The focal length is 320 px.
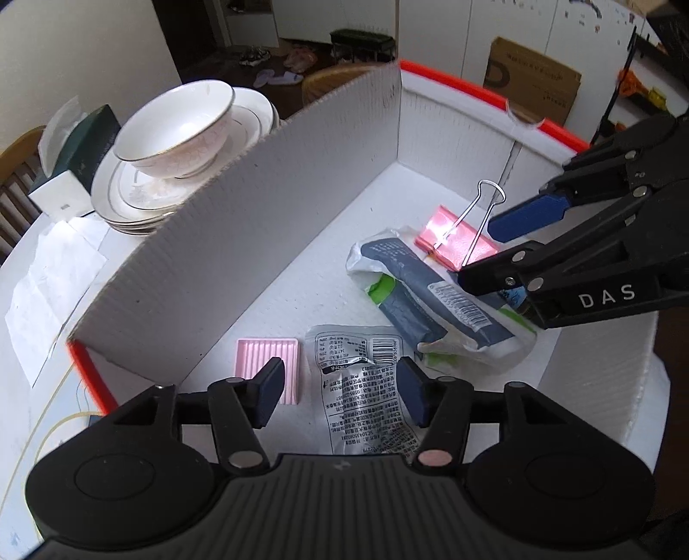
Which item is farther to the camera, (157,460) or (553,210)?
(553,210)

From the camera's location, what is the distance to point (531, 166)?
0.194 metres

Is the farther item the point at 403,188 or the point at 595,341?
the point at 403,188

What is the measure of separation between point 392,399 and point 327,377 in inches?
1.71

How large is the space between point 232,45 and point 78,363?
3.133 meters

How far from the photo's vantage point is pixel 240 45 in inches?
84.11

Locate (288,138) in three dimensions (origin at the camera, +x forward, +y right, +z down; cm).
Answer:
(17.0, -3.0, -8.5)

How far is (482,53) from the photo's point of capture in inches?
47.73

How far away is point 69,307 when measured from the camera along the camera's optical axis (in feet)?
0.798

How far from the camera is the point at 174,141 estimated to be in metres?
0.255

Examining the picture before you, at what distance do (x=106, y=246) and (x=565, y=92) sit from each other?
5.581 ft

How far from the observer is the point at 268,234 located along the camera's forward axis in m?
0.204

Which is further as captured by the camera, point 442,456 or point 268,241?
point 268,241

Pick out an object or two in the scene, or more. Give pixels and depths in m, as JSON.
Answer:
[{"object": "box", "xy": [276, 206], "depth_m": 0.195}]

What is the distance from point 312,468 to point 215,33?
3261mm

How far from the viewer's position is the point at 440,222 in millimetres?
212

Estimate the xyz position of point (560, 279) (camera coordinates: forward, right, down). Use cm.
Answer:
(9.1, 7.4, -0.3)

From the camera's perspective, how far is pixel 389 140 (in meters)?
0.261
